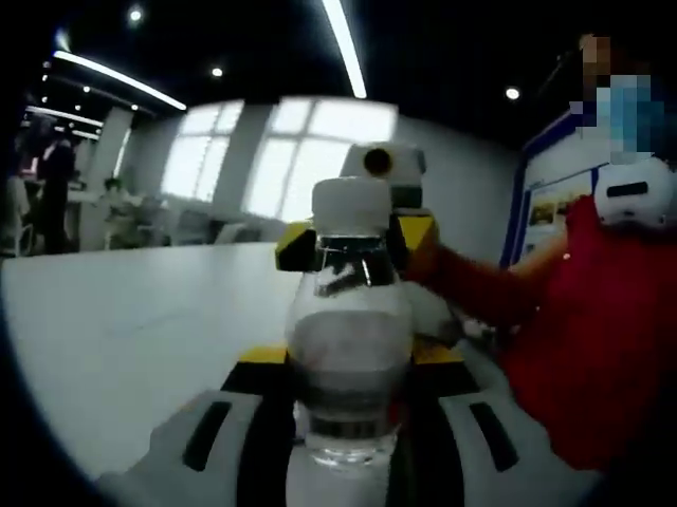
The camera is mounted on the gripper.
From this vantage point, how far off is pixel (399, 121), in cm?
239.0 centimeters.
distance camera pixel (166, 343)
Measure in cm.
32.7 centimeters.
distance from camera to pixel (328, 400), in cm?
7.6 centimeters.
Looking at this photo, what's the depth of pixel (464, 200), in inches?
89.0 inches.
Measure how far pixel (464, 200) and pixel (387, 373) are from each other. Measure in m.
2.618 meters.
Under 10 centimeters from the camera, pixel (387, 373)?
Yes.
